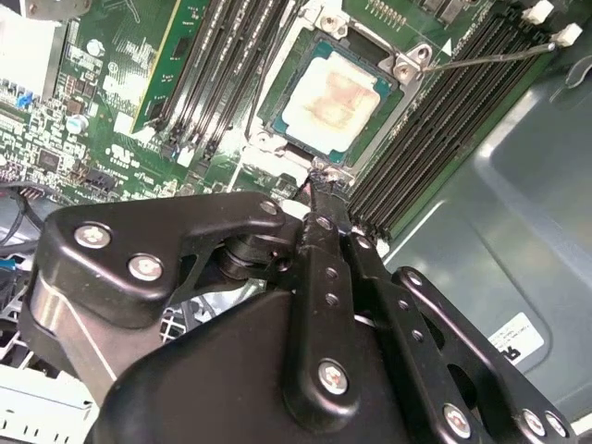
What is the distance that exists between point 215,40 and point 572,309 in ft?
0.642

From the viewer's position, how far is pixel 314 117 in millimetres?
200

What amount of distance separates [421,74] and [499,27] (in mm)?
43

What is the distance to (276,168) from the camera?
0.702ft

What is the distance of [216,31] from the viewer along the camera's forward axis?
0.182 meters

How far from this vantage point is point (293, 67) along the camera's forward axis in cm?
19.2

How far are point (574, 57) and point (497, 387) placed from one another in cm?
17.8

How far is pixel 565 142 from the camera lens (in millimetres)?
171

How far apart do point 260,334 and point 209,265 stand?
4.2 cm

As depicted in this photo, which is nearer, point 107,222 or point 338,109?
point 107,222

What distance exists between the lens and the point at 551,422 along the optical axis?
8.3 centimetres

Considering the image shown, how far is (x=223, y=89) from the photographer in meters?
0.198

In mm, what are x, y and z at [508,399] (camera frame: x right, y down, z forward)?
(50, 42, 85)

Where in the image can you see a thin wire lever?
(490, 57)

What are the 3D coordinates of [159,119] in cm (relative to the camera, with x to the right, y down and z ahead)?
(-7.3, -5.5, 19.9)

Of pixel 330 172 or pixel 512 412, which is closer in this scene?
pixel 512 412

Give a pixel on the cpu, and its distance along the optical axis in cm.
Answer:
[328, 97], 19.5 cm

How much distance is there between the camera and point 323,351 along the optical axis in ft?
0.218

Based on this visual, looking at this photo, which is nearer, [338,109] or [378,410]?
[378,410]
